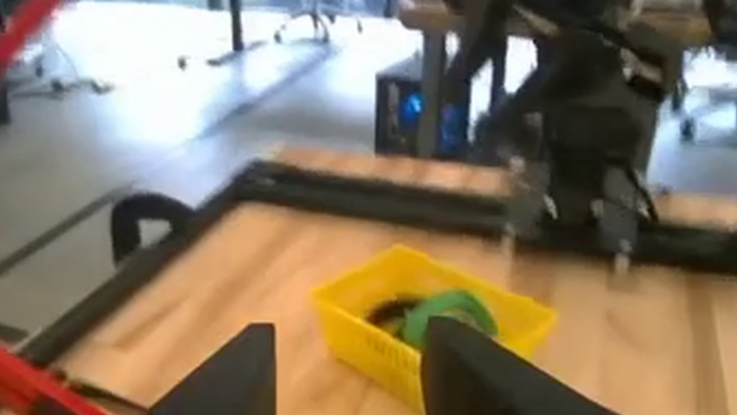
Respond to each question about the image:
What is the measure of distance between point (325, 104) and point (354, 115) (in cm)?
23.9

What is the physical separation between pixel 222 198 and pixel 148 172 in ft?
7.99

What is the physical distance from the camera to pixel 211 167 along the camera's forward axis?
3121mm

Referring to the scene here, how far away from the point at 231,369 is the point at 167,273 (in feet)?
2.05

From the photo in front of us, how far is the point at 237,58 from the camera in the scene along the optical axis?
4809mm

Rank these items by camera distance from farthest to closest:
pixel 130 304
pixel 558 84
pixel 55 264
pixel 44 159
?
pixel 44 159 → pixel 55 264 → pixel 130 304 → pixel 558 84

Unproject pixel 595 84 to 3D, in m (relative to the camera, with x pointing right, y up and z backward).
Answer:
(0.150, 0.082, -0.496)

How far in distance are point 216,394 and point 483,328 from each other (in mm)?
492

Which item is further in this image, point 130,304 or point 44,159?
point 44,159

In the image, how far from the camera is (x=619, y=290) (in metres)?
0.67

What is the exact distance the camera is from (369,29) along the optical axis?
4.83 metres

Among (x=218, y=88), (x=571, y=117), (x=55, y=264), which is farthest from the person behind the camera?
(x=218, y=88)

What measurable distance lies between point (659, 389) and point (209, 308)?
368 mm

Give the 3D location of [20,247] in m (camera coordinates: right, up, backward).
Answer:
(-1.262, -0.143, -2.451)

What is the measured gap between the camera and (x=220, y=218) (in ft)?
2.59

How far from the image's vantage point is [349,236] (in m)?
0.76

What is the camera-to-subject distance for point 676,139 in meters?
3.27

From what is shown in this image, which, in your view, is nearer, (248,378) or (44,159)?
(248,378)

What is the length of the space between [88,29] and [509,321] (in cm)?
532.0

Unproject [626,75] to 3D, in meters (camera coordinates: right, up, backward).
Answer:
(0.167, 0.086, -0.487)

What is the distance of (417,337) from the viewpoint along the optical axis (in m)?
0.54

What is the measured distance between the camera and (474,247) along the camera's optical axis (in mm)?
745

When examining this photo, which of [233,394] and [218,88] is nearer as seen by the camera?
[233,394]
